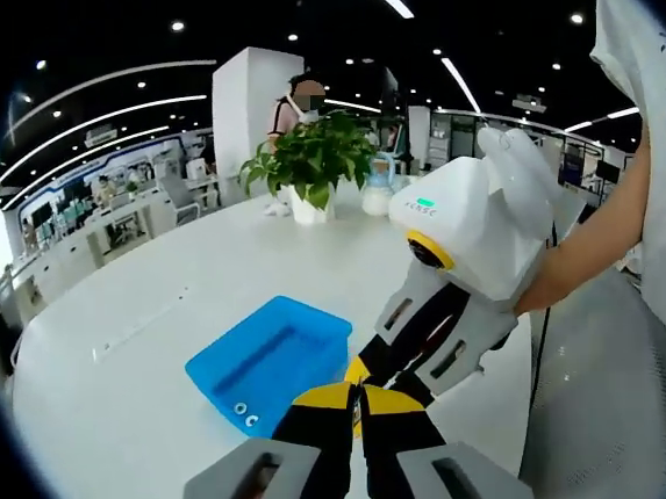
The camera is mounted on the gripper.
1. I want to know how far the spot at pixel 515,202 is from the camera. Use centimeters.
roughly 7.9 centimetres
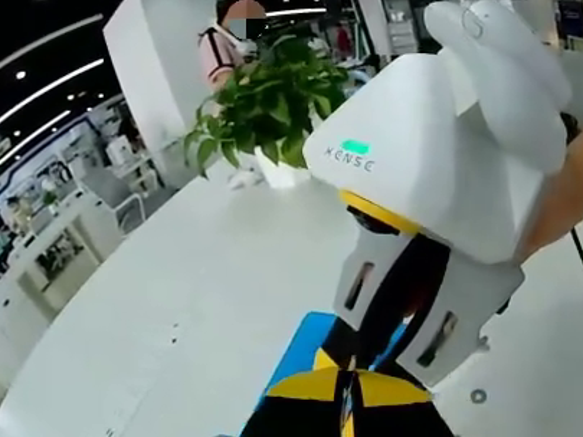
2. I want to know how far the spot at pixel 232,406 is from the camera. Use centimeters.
roughly 31.3 centimetres
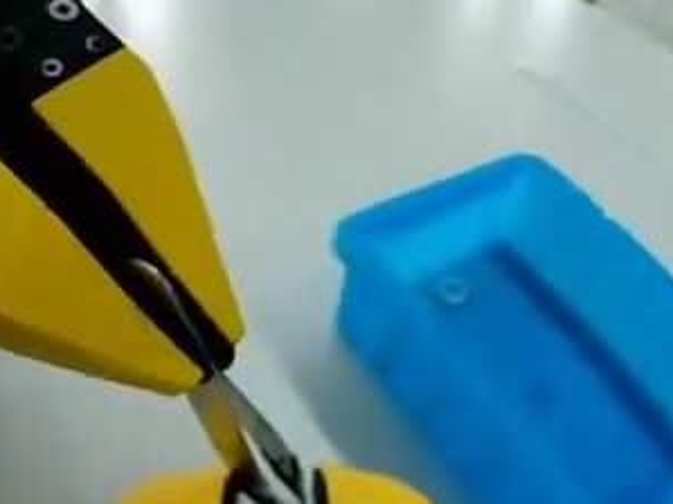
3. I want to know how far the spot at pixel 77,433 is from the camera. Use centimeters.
roughly 15.0 centimetres
